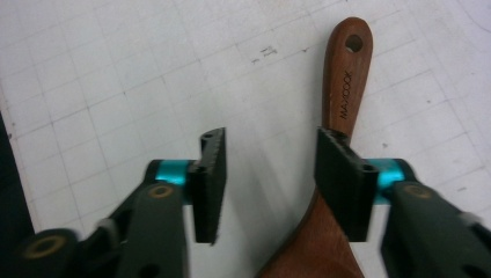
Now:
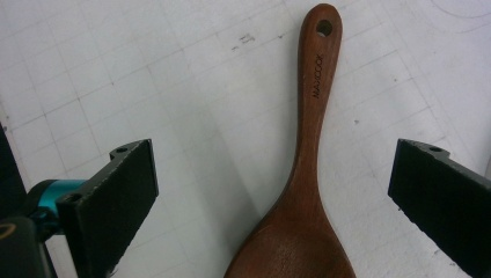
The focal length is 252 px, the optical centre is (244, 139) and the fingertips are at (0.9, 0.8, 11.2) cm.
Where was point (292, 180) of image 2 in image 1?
[314, 207]
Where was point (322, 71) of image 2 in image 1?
[350, 89]
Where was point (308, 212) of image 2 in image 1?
[331, 245]
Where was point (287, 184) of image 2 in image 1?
[309, 212]
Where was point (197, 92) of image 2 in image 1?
[213, 105]
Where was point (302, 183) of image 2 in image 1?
[325, 213]
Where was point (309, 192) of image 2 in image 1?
[333, 224]
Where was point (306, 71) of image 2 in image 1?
[333, 89]
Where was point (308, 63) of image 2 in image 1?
[336, 80]
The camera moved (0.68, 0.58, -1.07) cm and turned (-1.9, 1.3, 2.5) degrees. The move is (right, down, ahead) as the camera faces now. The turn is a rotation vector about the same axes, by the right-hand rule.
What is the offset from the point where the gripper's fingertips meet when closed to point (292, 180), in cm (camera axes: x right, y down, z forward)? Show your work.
Same point in image 1: (314, 207)
Lens distortion: small
Without the rotation = (314, 207) rotated by (1.9, -1.3, -2.5) degrees = (310, 195)
Disparity in x = 310 − 292 = 18 px
Pixels from centre = 310 − 244 = 66 px
Depth = (focal length × move right − pixels from centre × move ahead) ÷ disparity = (252 × 0.68 − 66 × (-1.07)) ÷ 18 = (171.36 − (-70.62)) ÷ 18 = 241.98 ÷ 18 = 13.4 cm
Right of the camera = (x − centre x) × depth ÷ focal length = (292 − 244) × 13.4 ÷ 252 = 2.6 cm
Down from the camera = (y − centre y) × depth ÷ focal length = (180 − 139) × 13.4 ÷ 252 = 2.2 cm
From the fingertips = (right, down, depth) − fingertips = (2.6, 2.2, 13.4) − (0.9, 0.8, 11.2) = (1.7, 1.4, 2.2) cm
Would closing now pinch that exact spot? no
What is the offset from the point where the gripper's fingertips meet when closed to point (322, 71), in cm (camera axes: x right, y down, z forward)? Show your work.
Same point in image 1: (350, 89)
Lens distortion: small
Without the rotation = (350, 89) rotated by (1.9, -1.3, -2.5) degrees = (342, 76)
Disparity in x = 342 − 322 = 20 px
Pixels from centre = 342 − 244 = 98 px
Depth = (focal length × move right − pixels from centre × move ahead) ÷ disparity = (252 × 0.68 − 98 × (-1.07)) ÷ 20 = (171.36 − (-104.86)) ÷ 20 = 276.22 ÷ 20 = 13.8 cm
Right of the camera = (x − centre x) × depth ÷ focal length = (322 − 244) × 13.8 ÷ 252 = 4.3 cm
Down from the camera = (y − centre y) × depth ÷ focal length = (71 − 139) × 13.8 ÷ 252 = -3.7 cm
From the fingertips = (right, down, depth) − fingertips = (4.3, -3.7, 13.8) − (0.9, 0.8, 11.2) = (3.4, -4.5, 2.6) cm
Would closing now pinch that exact spot? no
